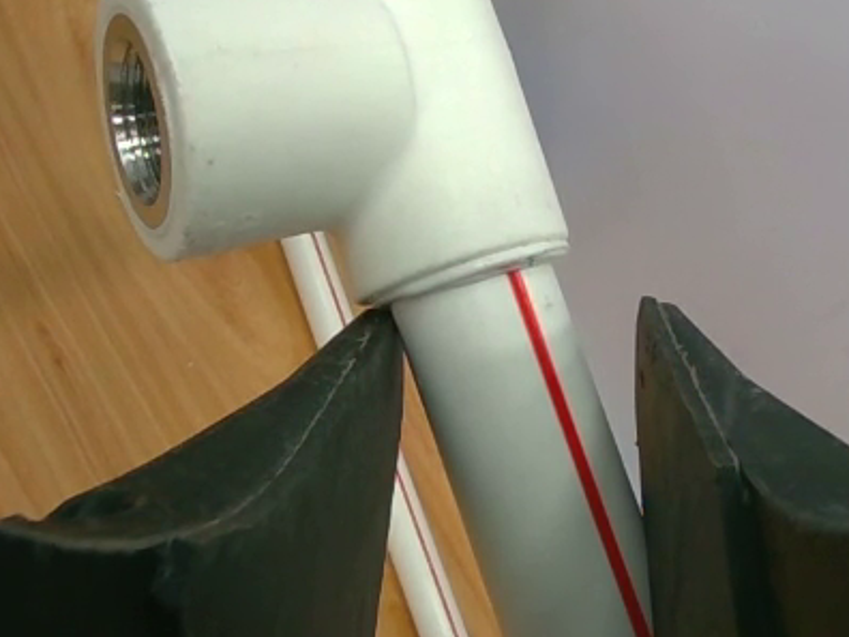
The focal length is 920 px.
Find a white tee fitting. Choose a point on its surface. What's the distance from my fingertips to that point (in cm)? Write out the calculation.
Where the fingertips would meet: at (474, 331), depth: about 14.9 cm
White tee fitting: at (316, 106), depth: about 11.4 cm
Forward = object depth - fingertip depth = 11.4 - 14.9 = -3.5 cm
Right of the fingertips: about -1.8 cm
Down from the fingertips: about -3.2 cm
Total distance = sqrt(forward^2 + right^2 + down^2) = sqrt((-3.5)^2 + (-1.8)^2 + (-3.2)^2) = 5.1 cm
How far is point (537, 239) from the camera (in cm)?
12.7
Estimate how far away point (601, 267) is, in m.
0.601
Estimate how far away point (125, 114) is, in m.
0.121
